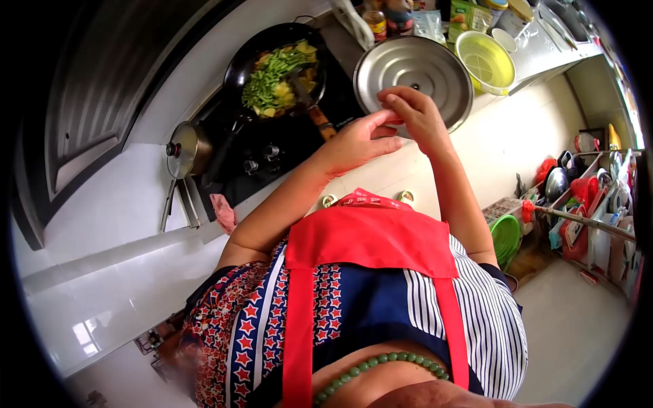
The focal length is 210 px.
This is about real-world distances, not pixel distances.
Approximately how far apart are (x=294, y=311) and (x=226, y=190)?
3.041ft

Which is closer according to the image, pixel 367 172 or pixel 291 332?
pixel 291 332

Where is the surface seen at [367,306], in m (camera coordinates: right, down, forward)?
(0.030, 0.087, 0.159)

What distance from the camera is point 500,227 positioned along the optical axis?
99.0 cm

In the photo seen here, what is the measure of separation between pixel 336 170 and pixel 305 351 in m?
0.212

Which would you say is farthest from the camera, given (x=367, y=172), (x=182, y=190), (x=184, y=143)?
(x=367, y=172)

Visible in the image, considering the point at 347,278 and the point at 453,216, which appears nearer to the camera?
the point at 347,278

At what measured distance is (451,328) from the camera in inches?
5.47

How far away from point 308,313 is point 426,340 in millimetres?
102

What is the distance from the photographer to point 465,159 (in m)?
1.219

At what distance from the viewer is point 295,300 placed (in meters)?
0.175

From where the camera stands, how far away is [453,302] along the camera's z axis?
0.164 metres

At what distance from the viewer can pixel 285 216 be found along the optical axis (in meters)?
0.304

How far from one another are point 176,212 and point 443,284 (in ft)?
2.994

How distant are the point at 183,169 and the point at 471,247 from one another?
2.693 feet

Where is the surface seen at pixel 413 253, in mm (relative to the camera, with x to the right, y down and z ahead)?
(94, 58, 223)

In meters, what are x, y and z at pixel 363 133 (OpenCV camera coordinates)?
(0.041, -0.092, 0.263)

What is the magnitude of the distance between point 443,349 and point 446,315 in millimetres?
37

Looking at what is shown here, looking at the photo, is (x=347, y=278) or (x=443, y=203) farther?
(x=443, y=203)

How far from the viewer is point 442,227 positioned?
0.883 ft

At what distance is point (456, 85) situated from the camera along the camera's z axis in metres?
0.408

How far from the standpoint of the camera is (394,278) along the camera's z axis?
18.9 centimetres

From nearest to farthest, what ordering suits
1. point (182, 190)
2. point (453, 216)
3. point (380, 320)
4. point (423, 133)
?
point (380, 320), point (423, 133), point (453, 216), point (182, 190)
